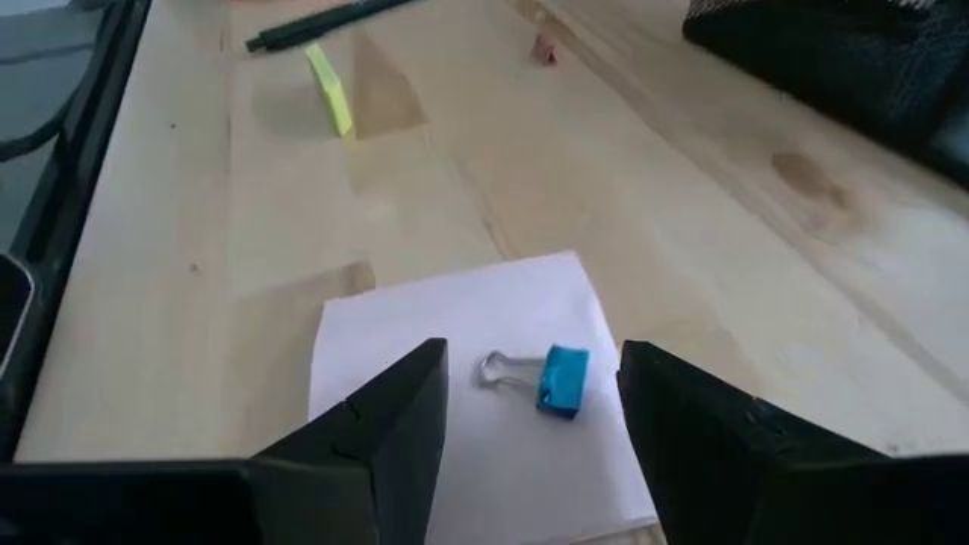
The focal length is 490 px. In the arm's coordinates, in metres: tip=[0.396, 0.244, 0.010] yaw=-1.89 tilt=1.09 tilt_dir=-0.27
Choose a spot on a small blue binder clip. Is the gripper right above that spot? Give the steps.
Small blue binder clip: at (559, 377)
Spot straight below the gripper: (542, 381)
Offset right in the picture: about 0.004 m
Offset up in the picture: about 0.000 m
Picture right, in the arm's axes = (cos(yaw), sin(yaw)) = (cos(-1.89), sin(-1.89)) = (-0.314, -0.949)
Picture up, in the arm's axes = (-sin(yaw), cos(yaw)) = (0.949, -0.314)
Move = offset right * picture right + offset up * picture up = 0.004 * (-0.314, -0.949) + 0.000 * (0.949, -0.314) = (-0.001, -0.004) m
Goal = tip + move = (0.396, 0.244) + (-0.001, -0.004) = (0.395, 0.240) m
Length of the move = sqrt((-0.001)^2 + (-0.004)^2) = 0.004 m
Lined up (within 0.02 m)? 0.004 < 0.02, so yes
